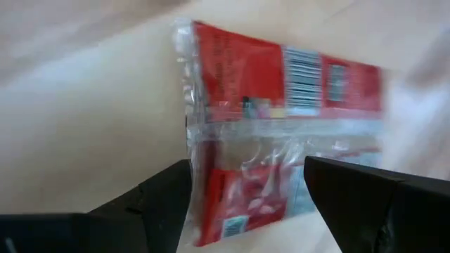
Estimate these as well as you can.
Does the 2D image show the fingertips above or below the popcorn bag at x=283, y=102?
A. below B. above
A
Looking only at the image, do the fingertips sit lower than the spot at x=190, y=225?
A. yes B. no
B
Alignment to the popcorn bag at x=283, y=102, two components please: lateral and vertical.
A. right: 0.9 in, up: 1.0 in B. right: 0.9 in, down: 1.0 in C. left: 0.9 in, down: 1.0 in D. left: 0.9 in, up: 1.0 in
A
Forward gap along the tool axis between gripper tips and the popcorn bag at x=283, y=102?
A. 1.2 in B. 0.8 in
A
